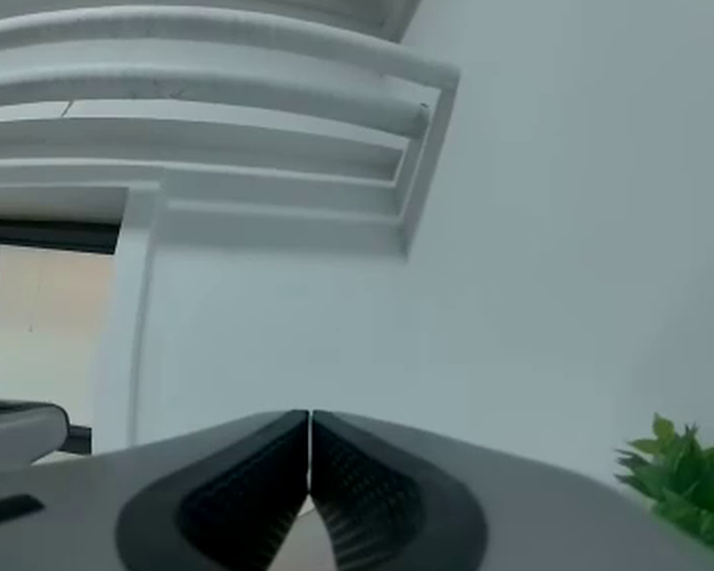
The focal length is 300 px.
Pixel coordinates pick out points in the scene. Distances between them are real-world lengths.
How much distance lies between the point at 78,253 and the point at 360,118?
1.20 metres

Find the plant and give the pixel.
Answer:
[693, 486]

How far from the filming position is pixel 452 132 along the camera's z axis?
88.9 cm

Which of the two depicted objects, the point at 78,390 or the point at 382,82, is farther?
the point at 382,82

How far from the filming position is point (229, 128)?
3.064 feet

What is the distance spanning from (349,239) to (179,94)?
77.7 centimetres

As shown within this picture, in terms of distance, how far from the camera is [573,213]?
533mm

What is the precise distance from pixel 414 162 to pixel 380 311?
59.3 centimetres

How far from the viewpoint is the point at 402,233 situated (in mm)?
1215

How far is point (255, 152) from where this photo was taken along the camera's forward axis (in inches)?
41.81

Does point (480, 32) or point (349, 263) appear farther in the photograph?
point (349, 263)

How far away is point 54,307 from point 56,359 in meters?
0.20

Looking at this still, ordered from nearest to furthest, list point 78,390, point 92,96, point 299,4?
1. point 92,96
2. point 78,390
3. point 299,4

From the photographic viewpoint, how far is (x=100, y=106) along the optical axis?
732mm

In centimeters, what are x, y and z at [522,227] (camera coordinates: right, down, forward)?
(38.9, -12.8, 66.4)

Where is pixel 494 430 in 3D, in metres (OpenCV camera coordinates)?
(0.350, 0.366, 0.708)

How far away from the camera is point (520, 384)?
0.65 m

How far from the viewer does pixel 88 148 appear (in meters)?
0.79
